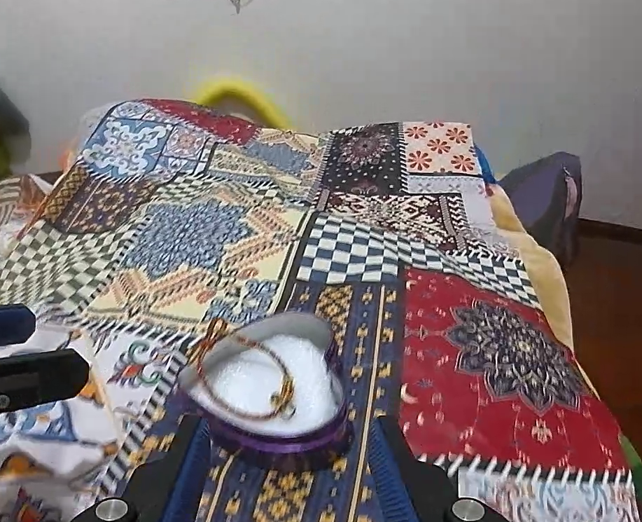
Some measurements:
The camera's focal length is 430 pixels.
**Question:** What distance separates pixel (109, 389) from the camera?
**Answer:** around 0.269 m

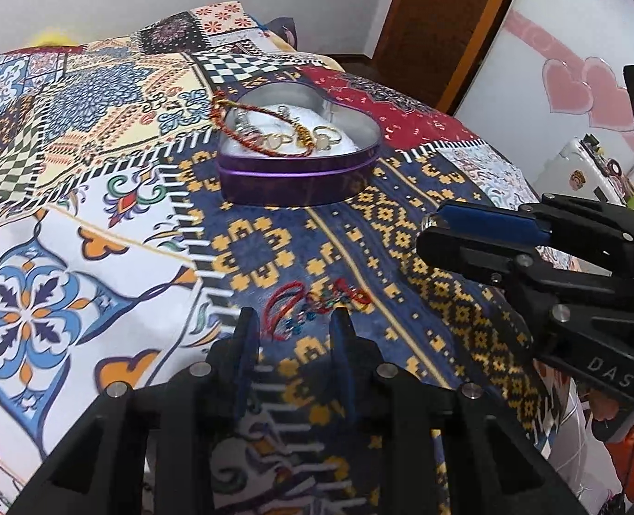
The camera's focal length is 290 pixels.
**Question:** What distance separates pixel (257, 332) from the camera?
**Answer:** around 0.110 m

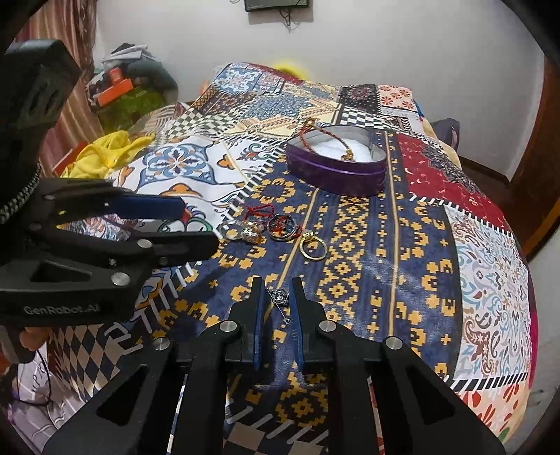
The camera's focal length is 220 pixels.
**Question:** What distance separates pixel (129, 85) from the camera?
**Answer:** around 1.017 m

